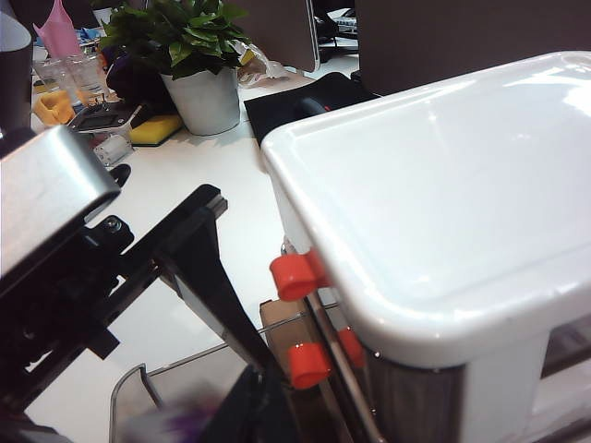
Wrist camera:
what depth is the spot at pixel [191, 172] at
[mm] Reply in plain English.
It's 757 millimeters away.
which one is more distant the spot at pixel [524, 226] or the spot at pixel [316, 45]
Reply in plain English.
the spot at pixel [316, 45]
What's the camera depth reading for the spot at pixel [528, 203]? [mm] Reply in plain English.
121 millimeters.
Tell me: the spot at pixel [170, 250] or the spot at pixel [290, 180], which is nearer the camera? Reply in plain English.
The spot at pixel [290, 180] is nearer.
